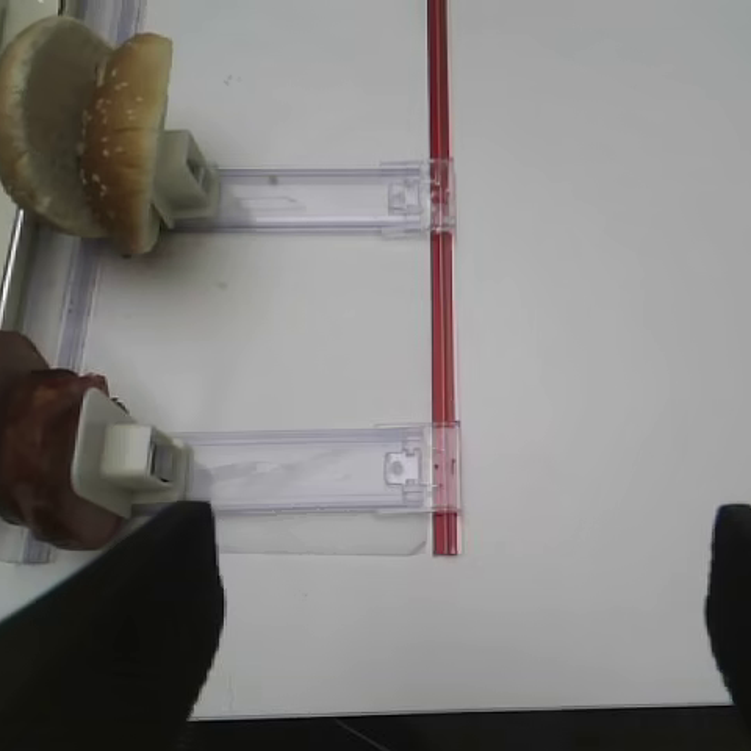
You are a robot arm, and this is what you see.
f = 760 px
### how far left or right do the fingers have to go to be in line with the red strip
left 1.0 cm

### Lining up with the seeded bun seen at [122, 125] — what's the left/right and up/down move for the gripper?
left 12.6 cm; up 4.7 cm

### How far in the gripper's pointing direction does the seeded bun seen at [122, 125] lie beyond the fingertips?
roughly 20.0 cm

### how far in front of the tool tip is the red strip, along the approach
roughly 26.1 cm

